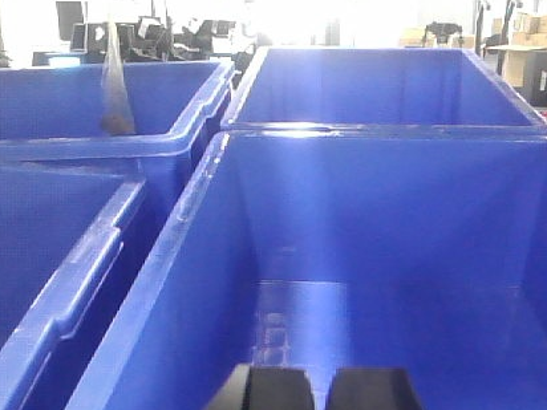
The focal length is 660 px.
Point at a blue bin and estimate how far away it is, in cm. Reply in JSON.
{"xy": [321, 89], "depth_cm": 108.4}
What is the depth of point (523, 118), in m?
0.718
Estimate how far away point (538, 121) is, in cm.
69.1
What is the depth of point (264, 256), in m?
0.709
